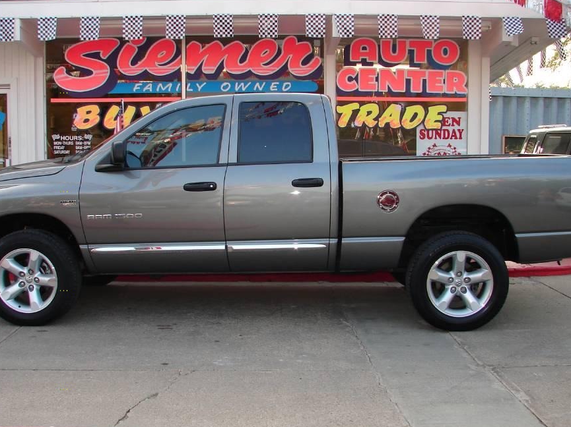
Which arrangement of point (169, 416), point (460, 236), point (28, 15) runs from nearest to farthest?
point (169, 416) → point (460, 236) → point (28, 15)

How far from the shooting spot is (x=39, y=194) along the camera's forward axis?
5414mm

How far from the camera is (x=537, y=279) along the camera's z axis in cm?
810

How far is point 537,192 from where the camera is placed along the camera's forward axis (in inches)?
216

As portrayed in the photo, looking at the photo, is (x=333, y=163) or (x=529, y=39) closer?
(x=333, y=163)

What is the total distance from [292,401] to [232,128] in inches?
101

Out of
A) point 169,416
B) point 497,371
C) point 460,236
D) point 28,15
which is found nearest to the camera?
point 169,416

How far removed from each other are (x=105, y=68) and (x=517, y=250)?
661 centimetres

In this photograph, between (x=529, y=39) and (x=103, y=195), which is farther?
(x=529, y=39)

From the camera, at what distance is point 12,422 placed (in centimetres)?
373

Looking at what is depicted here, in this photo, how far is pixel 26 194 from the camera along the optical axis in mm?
5418

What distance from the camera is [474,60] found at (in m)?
9.54

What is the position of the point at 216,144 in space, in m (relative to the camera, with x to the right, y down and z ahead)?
(-0.62, -0.62, 5.57)

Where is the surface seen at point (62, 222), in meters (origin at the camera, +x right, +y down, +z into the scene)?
(-2.00, 0.08, 5.47)

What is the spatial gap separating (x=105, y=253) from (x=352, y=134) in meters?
5.01

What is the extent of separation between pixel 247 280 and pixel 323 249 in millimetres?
2341

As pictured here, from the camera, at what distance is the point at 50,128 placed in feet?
31.0

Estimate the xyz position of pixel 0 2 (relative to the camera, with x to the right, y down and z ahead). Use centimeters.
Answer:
(-396, -294, 847)

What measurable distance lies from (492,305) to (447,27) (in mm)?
5120

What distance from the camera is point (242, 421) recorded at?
12.5ft

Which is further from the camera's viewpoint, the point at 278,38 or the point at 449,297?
the point at 278,38

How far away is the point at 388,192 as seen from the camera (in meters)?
5.43

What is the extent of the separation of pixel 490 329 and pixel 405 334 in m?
0.83
